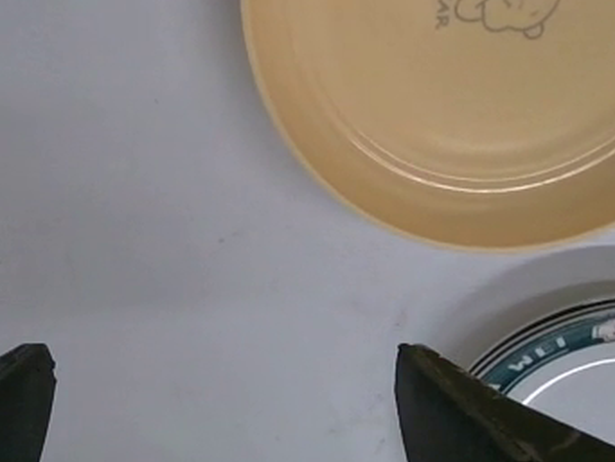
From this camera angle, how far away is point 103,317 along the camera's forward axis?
13.68 inches

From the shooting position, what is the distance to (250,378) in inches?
14.35

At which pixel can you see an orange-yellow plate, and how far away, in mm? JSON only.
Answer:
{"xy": [529, 56], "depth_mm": 290}

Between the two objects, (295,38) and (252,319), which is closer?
(295,38)

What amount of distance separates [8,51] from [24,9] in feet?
0.063

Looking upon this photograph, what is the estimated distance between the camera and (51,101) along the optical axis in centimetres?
29.8

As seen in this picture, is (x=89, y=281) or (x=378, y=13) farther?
(x=89, y=281)

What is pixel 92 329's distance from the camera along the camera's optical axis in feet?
1.151

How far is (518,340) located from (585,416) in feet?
0.257

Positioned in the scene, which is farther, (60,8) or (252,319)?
(252,319)

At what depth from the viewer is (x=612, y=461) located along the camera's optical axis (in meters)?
0.085

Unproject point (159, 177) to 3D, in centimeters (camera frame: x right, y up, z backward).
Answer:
(-6.7, 2.4, -31.4)

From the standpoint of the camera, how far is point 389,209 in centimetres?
29.1

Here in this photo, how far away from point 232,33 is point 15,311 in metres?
0.179

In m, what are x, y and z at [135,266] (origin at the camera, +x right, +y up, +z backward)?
(-0.083, -0.017, -0.335)

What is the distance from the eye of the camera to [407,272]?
33.7 centimetres

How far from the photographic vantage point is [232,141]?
12.09 inches

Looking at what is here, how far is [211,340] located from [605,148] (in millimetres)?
199
